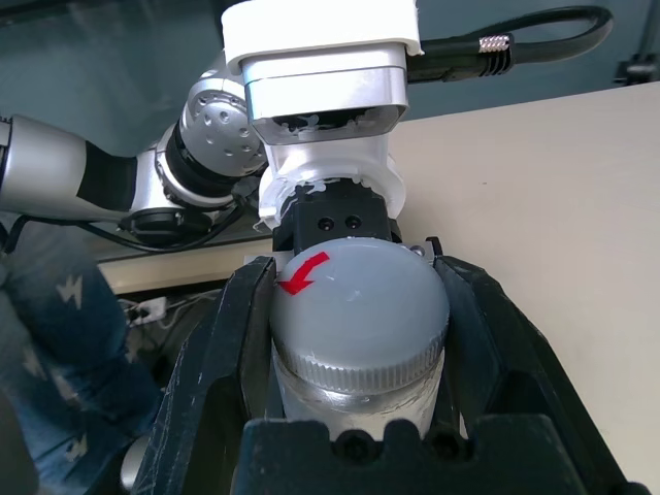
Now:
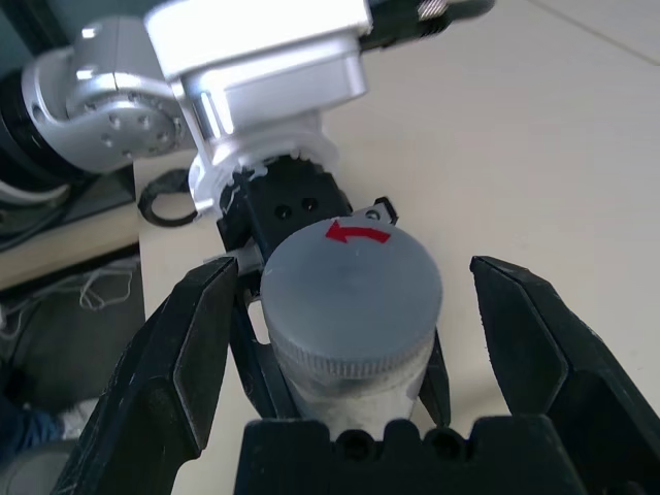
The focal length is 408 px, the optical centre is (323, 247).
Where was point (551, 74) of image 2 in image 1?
out of view
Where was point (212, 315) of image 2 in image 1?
on the gripper
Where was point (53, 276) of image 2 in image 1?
[207, 284]
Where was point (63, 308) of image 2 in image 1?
[208, 314]
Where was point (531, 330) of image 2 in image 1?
on the gripper
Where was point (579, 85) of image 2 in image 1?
out of view
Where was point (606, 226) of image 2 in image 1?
out of view
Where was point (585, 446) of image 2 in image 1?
on the gripper
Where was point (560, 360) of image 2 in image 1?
on the gripper
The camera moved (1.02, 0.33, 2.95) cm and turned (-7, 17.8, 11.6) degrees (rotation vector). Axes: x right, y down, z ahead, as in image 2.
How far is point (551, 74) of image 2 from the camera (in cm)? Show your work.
In image 1: out of view, so can't triangulate
Depth ~ 44.2 cm
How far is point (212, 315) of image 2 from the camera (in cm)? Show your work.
In image 1: it moves with the camera, so can't triangulate
Depth ~ 9.9 cm
